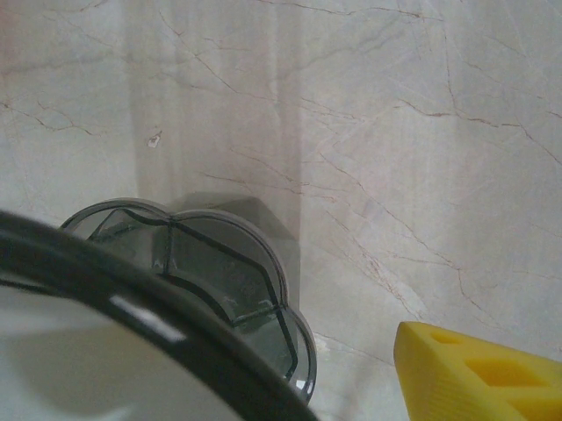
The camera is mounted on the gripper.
closer: the spot at pixel (x=559, y=212) or the spot at pixel (x=201, y=253) = The spot at pixel (x=201, y=253)
the spot at pixel (x=510, y=100) / the spot at pixel (x=496, y=59) distance = 2.4 centimeters
estimated depth of the spot at pixel (x=32, y=203) = 20.4 centimeters
